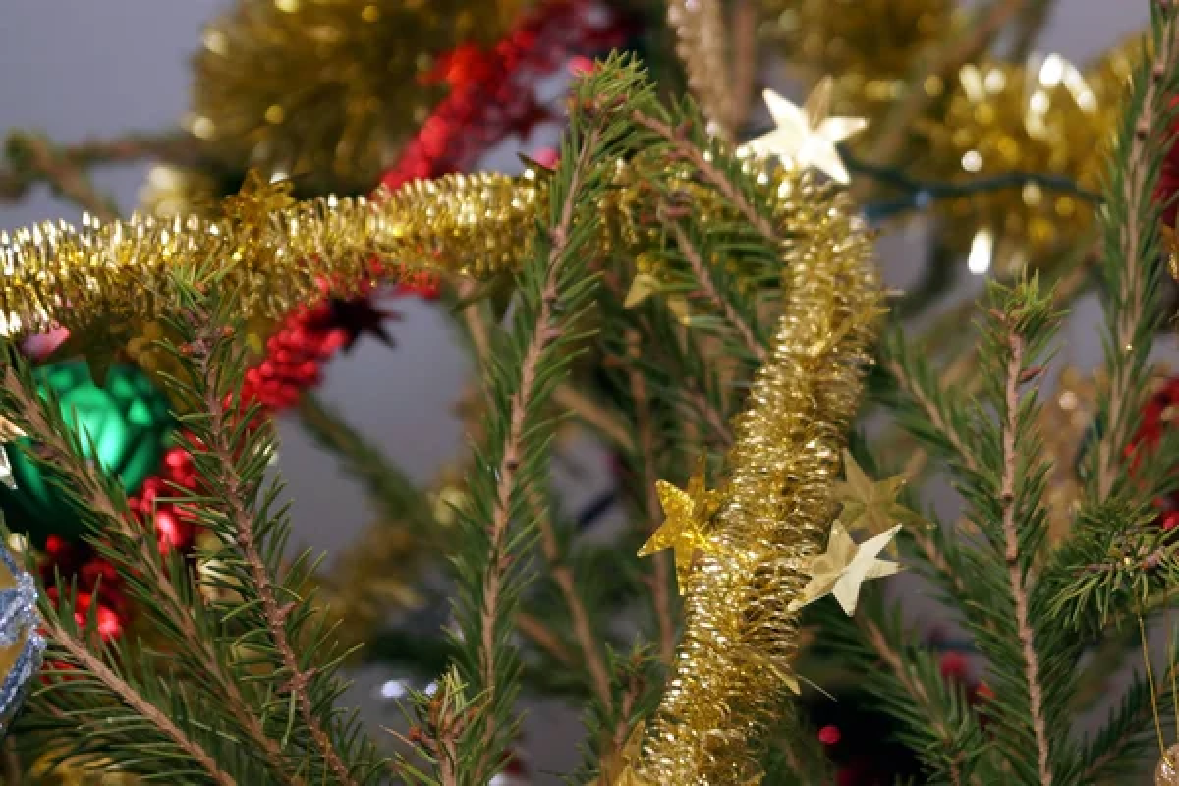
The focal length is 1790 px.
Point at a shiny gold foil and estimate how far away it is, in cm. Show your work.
Position in the image: (773, 500)
Edges: (696, 783), (843, 199)
Span in pixels = sqrt((843 - 696)^2 + (783 - 199)^2) = 602 px
Real span ≈ 13.4 cm
Distance from the camera = focal length * real span / span in pixels = 1790 * 13.4 / 602 = 39.8 cm
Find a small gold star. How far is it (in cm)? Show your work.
Position in the image: (684, 523)
Edges: (680, 594), (700, 468)
Span in pixels = sqrt((700 - 680)^2 + (594 - 468)^2) = 128 px
Real span ≈ 2.8 cm
Distance from the camera = focal length * real span / span in pixels = 1790 * 2.8 / 128 = 39.2 cm
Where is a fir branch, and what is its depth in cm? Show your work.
Position in the image: (525, 407)
Edges: (460, 779), (602, 65)
Span in pixels = sqrt((602 - 460)^2 + (779 - 65)^2) = 728 px
Real span ≈ 16.2 cm
Distance from the camera = focal length * real span / span in pixels = 1790 * 16.2 / 728 = 39.8 cm
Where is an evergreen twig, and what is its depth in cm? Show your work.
Position in the image: (651, 511)
Edges: (631, 335), (671, 661)
Span in pixels = sqrt((671 - 631)^2 + (661 - 335)^2) = 328 px
Real span ≈ 9.2 cm
Distance from the camera = focal length * real span / span in pixels = 1790 * 9.2 / 328 = 50.2 cm
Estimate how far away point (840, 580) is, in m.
0.39
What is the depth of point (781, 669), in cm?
38.4
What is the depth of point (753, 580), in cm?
38.7
